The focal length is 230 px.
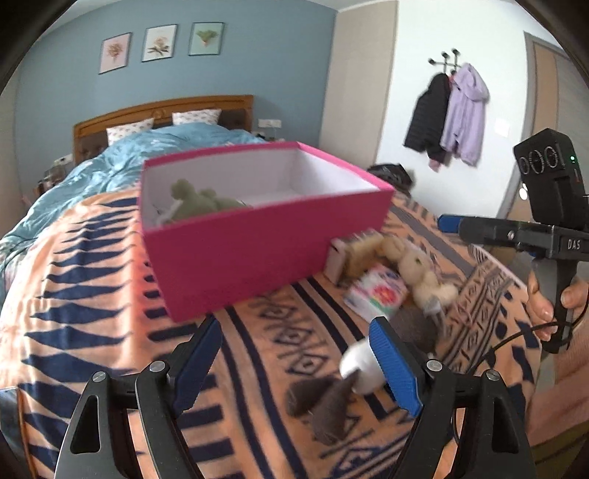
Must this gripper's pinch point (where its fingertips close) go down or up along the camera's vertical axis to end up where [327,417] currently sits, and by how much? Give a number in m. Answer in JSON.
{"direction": "down", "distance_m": 0.067}

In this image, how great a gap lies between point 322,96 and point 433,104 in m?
1.356

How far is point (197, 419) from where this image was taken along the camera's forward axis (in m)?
0.131

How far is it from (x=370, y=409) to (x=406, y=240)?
30.2 cm

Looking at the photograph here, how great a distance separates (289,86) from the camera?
1.814m

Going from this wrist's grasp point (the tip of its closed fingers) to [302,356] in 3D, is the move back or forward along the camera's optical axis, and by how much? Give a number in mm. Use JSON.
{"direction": "forward", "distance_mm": 62}

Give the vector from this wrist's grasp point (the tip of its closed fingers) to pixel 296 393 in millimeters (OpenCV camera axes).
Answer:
(0, 63, 16)

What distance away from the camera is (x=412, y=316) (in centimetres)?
17.4

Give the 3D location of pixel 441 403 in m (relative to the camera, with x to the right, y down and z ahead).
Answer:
(0.044, 0.044, 0.048)

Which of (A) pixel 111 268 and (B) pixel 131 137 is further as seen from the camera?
(B) pixel 131 137

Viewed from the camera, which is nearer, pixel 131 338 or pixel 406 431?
pixel 406 431

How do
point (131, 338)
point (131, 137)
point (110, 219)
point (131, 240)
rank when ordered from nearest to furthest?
point (131, 338)
point (131, 240)
point (110, 219)
point (131, 137)

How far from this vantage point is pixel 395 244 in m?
0.262

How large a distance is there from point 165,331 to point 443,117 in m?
1.693

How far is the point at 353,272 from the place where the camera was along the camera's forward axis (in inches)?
10.84

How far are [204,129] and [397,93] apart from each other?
156.5cm

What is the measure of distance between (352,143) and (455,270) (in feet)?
6.510

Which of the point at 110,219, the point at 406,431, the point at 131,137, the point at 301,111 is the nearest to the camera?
the point at 406,431

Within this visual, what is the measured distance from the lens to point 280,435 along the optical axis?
5.21 inches

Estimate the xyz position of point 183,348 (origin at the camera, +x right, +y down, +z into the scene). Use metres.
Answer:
(-0.045, 0.035, 0.078)

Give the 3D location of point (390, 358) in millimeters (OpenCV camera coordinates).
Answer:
(40, 42, 84)

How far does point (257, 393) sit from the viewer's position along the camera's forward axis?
0.523 feet

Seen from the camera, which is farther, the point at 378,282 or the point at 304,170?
the point at 304,170

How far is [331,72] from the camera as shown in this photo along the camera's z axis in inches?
70.70

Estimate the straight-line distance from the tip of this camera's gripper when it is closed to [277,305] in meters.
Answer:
0.109

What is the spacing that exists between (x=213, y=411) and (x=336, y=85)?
2598mm

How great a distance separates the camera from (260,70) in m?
1.598
